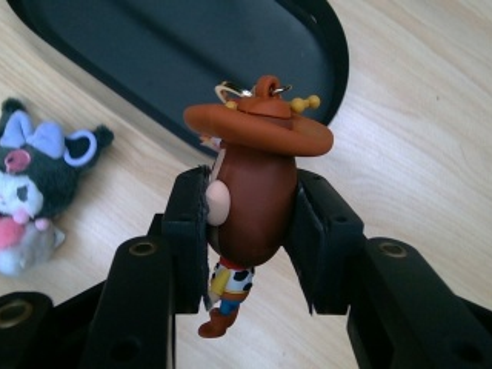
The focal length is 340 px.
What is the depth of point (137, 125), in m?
0.28
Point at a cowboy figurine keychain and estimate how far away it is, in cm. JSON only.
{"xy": [255, 128], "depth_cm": 7.3}
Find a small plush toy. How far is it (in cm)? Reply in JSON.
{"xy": [34, 163], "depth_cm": 23.4}
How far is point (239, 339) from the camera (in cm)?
28.3
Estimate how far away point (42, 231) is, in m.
0.24
